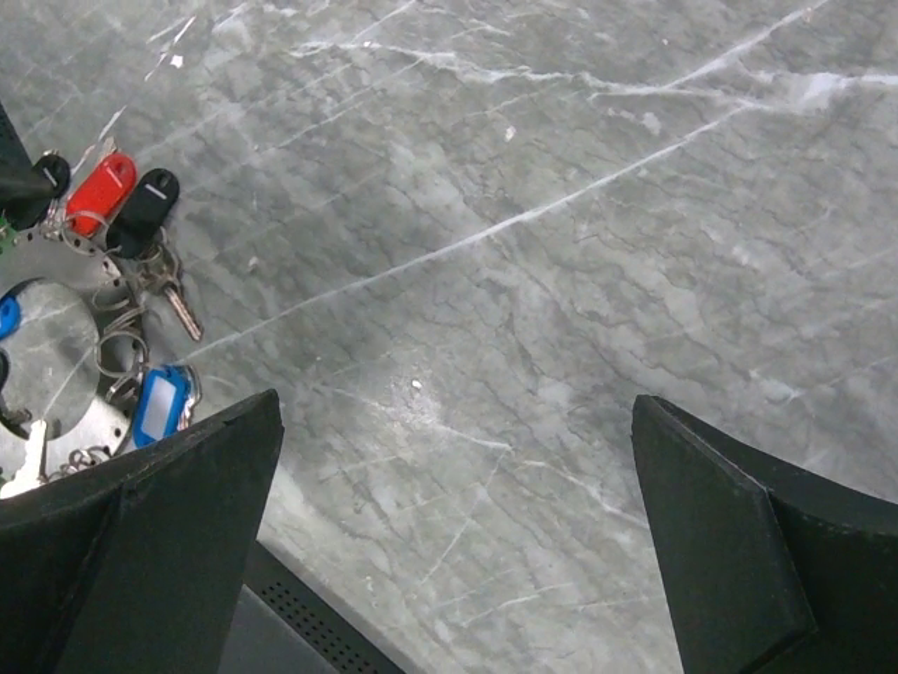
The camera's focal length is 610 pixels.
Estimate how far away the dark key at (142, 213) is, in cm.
29.9
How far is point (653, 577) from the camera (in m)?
0.22
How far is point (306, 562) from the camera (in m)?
0.27
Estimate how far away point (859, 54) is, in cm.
20.4
